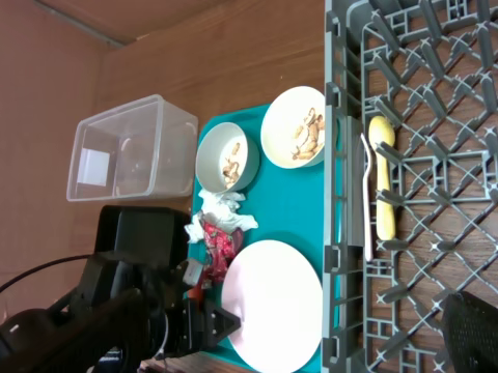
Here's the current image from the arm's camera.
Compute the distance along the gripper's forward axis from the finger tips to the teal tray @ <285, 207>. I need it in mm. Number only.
388
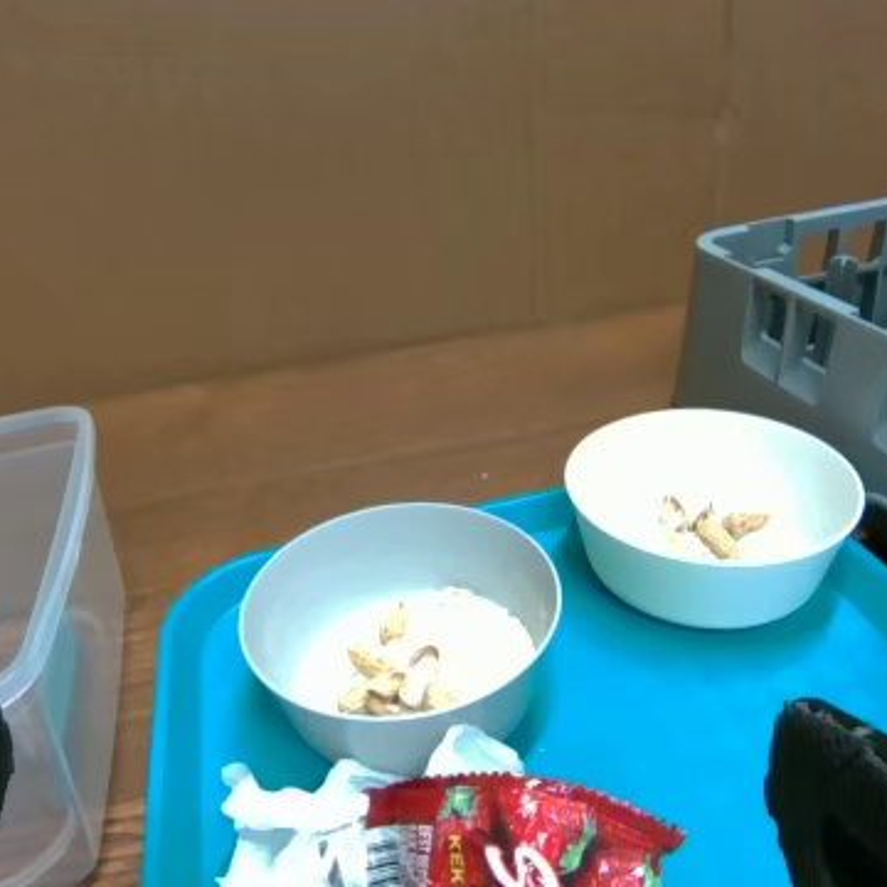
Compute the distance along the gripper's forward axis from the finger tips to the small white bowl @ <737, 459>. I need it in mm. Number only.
276
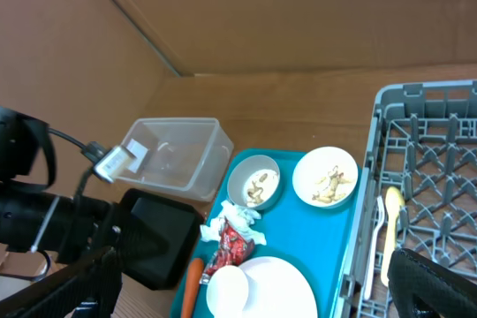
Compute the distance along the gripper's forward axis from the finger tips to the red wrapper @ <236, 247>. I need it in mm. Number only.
335
